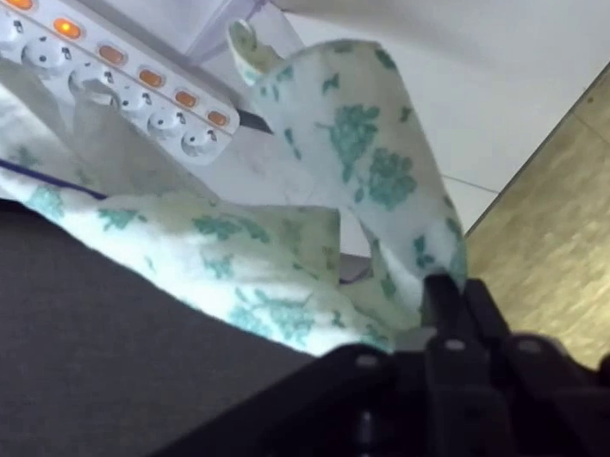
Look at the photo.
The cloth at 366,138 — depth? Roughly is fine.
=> About 182 millimetres.
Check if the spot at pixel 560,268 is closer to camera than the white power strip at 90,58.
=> No
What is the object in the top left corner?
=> It is a white power strip with a row of sockets and orange switches.
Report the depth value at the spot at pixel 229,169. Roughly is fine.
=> Roughly 749 millimetres from the viewpoint.
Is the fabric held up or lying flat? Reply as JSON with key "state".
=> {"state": "held up"}
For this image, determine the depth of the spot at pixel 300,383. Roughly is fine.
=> Close to 112 millimetres.
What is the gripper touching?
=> The gripper is holding a white cloth with a green floral pattern between its fingers.
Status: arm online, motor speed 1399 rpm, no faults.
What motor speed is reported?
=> The reported motor speed is 1399 rpm.
